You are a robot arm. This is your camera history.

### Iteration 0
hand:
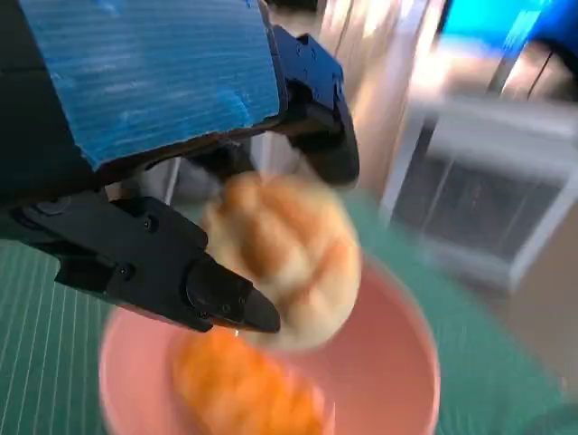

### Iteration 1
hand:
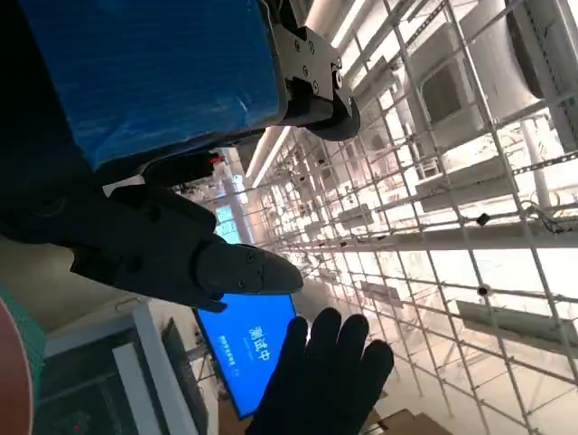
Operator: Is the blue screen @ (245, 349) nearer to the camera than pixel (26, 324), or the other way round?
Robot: pixel (26, 324)
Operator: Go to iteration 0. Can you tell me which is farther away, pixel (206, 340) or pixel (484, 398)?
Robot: pixel (484, 398)
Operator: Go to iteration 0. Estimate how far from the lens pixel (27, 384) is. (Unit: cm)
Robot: 25.8 cm
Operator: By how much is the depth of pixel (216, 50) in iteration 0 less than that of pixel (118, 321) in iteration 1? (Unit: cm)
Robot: 95.5 cm
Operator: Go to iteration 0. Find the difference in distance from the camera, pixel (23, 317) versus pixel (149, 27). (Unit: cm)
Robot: 24.5 cm
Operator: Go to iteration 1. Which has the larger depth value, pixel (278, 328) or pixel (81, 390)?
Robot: pixel (278, 328)
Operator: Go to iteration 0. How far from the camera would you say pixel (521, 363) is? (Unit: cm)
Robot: 32.8 cm
